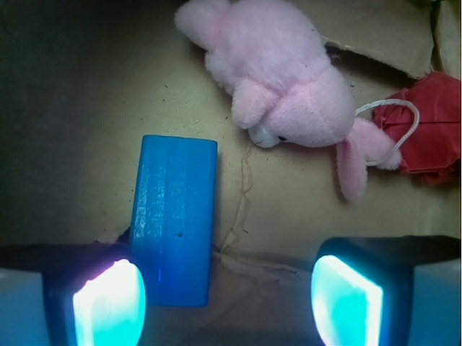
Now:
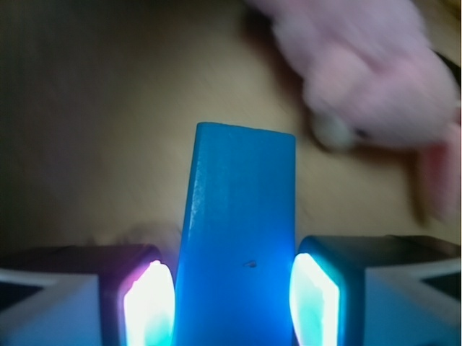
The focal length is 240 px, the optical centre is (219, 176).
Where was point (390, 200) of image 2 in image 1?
[315, 186]
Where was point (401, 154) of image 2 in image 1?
[325, 148]
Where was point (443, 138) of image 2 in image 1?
[347, 140]
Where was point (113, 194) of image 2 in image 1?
[101, 200]
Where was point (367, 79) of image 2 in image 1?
[274, 103]
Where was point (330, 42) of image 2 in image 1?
[242, 78]
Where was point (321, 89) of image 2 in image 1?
[240, 114]
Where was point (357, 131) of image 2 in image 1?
[279, 137]
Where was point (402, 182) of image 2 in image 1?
[325, 171]
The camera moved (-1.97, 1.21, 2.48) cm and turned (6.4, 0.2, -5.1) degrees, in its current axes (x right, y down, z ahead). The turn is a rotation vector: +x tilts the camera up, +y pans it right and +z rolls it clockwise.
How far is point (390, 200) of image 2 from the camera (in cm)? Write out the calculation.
In image 1: (315, 186)
Lens distortion: too large to triangulate
Depth ~ 8.4 cm
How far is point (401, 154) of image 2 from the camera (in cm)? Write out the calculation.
In image 1: (325, 148)
Lens distortion: too large to triangulate
Depth ~ 8.6 cm
